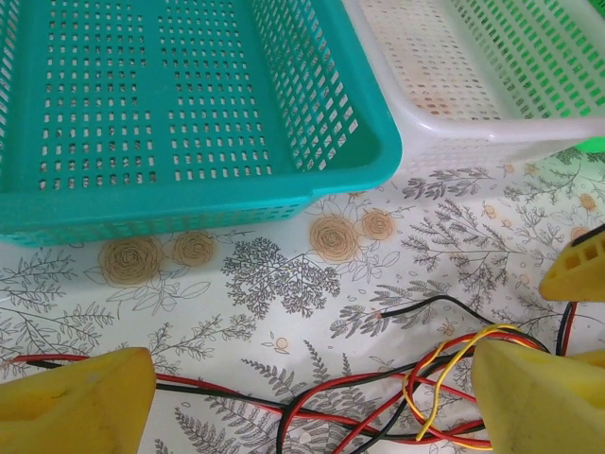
Say how far the teal basket located at (190,202) is from the white basket located at (473,128). Report lengths in cm. No need to be exact. Return JSON. Answer: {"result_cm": 18}
Please report the distance between the lens and the spot at (141,139). Report lengths in cm. No need to be exact. Return JSON. Answer: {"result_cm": 29}
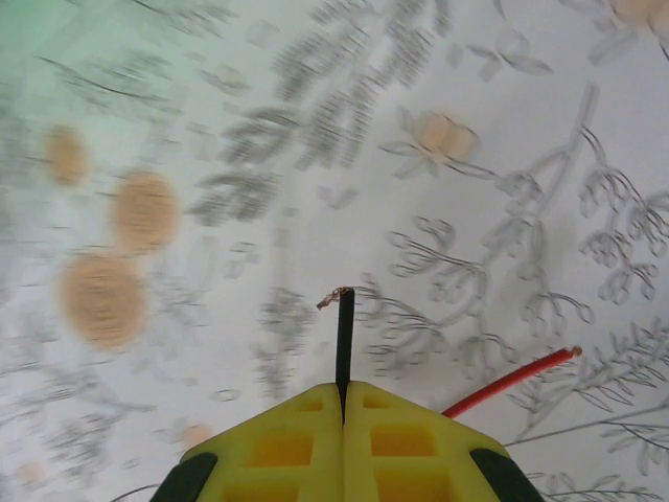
Say how far the spot at (448,352) is from the spot at (163,361). Report lengths in cm. No need to be exact. Return JSON. Answer: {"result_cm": 10}
Please report the distance between the lens and the spot at (567,93). Report lengths in cm. No need to be exact. Return JSON. Answer: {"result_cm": 11}
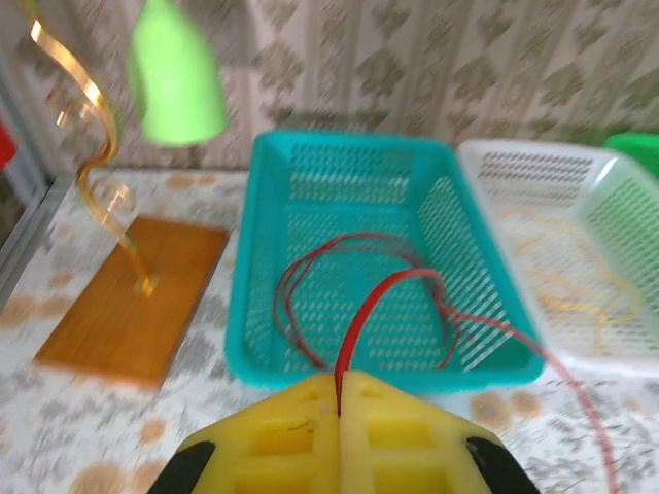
Say how far the spot at (417,310) is from the spot at (148,51). Report lengths in cm. No need to be exact. Return JSON. Answer: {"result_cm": 37}
Please report the distance between the lens and the spot at (148,51). Report lengths in cm. No need to be exact. Return JSON. Answer: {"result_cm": 32}
